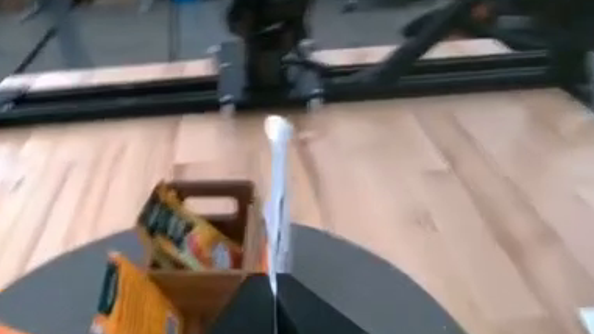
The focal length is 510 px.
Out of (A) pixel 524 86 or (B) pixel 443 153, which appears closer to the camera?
(B) pixel 443 153

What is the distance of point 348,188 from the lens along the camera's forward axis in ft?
1.613

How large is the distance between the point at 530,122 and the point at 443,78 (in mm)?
115

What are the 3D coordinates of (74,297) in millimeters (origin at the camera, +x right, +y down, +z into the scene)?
(-169, 98, 357)

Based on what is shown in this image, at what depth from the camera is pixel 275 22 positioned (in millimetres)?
584

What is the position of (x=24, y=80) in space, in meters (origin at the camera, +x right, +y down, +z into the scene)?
(-0.403, -0.130, 0.710)

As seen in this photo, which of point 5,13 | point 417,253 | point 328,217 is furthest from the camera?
point 5,13

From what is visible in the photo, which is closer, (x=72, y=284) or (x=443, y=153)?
(x=72, y=284)

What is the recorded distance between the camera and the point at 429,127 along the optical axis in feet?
1.946

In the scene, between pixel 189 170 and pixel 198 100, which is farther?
pixel 198 100

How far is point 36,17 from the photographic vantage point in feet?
11.424

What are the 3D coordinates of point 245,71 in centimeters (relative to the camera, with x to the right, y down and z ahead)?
(-6.6, -11.8, 63.3)

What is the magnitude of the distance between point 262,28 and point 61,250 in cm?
33.1

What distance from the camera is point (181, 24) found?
346.8cm

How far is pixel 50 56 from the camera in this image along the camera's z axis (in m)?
2.993

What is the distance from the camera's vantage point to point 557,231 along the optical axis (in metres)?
0.440

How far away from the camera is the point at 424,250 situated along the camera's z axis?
41.6cm

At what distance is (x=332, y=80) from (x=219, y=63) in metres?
0.163

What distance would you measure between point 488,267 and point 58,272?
337 mm

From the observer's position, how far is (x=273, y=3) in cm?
55.8

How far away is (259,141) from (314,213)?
141 mm

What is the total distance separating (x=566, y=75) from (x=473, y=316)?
42.7 centimetres

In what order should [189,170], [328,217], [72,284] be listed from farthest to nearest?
[189,170] → [328,217] → [72,284]
